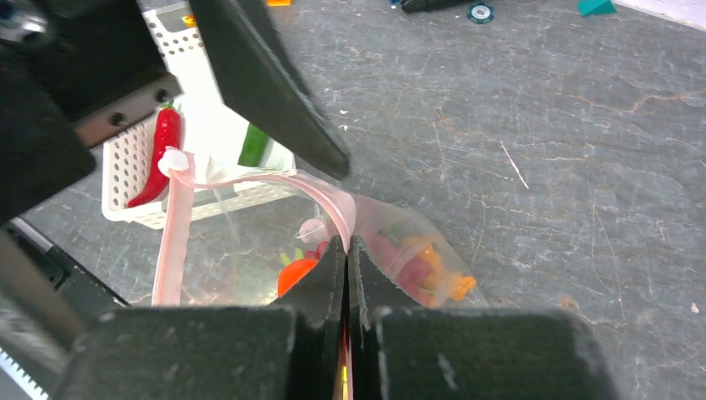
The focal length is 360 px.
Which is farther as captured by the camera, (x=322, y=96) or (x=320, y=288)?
(x=322, y=96)

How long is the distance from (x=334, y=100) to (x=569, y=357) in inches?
19.56

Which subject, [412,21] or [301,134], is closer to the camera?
[301,134]

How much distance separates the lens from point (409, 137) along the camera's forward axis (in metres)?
0.470

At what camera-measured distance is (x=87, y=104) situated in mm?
137

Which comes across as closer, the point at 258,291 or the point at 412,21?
the point at 258,291

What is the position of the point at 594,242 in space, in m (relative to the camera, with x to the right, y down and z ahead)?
(0.274, 0.047, 0.402)

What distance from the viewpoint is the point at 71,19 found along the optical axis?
120 millimetres

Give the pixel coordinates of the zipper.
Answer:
(329,200)

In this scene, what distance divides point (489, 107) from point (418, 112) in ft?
0.306

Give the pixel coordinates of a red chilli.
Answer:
[164,142]

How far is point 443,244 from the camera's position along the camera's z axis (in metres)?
0.417

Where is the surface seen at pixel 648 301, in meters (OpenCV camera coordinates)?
(0.314, 0.105, 0.376)

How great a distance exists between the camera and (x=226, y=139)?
49.1 cm

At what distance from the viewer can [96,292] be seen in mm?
432

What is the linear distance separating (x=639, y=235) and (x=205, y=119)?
56.2 cm

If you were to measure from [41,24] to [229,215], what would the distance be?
0.351 metres

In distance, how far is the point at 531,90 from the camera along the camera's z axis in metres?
0.479

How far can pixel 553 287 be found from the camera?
15.33 inches
